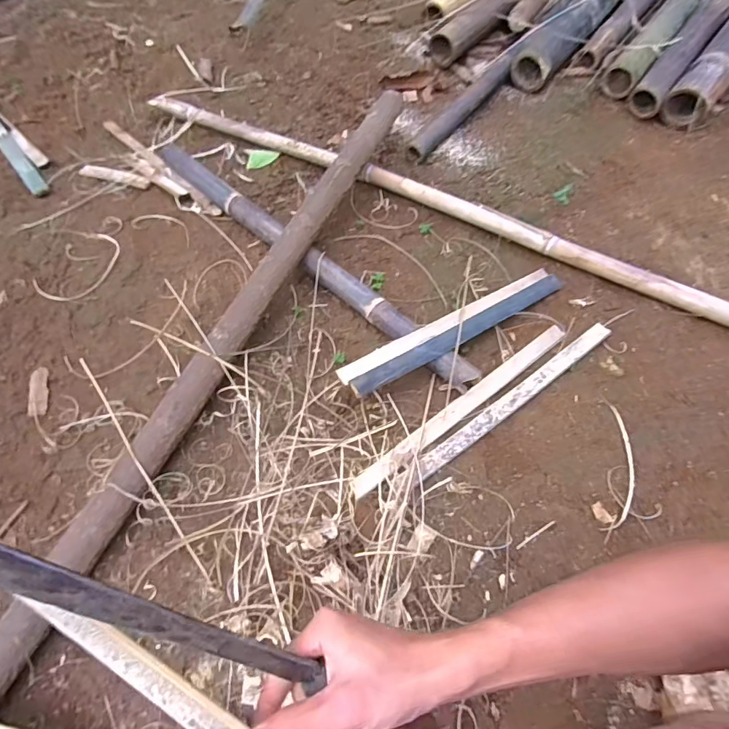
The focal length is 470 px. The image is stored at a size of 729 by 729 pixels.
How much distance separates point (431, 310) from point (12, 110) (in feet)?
3.707

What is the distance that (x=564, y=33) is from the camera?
3.365 ft

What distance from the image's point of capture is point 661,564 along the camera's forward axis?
1.066 ft

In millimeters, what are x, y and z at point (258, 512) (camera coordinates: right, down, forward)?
(-150, 210, 664)

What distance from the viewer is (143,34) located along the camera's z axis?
4.112 ft

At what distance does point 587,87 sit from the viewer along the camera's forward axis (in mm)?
1048

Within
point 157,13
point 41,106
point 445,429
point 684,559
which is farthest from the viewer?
point 157,13

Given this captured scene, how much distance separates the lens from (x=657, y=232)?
884mm

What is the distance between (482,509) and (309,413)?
29.3cm

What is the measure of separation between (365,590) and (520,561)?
8.40 inches

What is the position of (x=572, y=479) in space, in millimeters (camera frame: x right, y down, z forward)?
(304, 168, 685)

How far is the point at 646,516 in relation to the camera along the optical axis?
0.654 metres

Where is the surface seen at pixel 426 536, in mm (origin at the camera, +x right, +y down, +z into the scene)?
(85, 236, 643)

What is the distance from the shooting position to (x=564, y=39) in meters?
1.029

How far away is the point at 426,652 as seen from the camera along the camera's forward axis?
31.2 cm

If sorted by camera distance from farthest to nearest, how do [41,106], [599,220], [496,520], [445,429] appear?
[41,106] > [599,220] > [445,429] > [496,520]

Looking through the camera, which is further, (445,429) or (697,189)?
(697,189)

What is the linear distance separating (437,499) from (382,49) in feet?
3.571

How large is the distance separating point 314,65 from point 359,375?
0.861m

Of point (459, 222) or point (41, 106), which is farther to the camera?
point (41, 106)

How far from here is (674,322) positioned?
0.797 m

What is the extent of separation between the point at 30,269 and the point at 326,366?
23.05 inches
